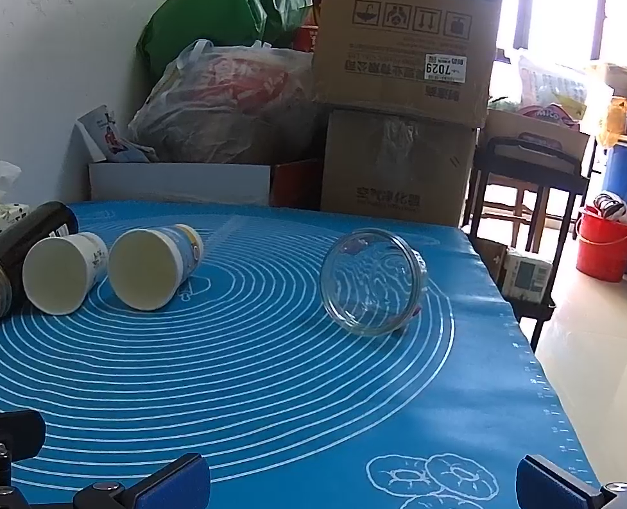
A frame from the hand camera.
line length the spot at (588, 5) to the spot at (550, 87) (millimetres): 2871
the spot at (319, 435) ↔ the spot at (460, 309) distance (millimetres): 238
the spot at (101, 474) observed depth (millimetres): 217
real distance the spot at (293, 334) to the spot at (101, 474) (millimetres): 194
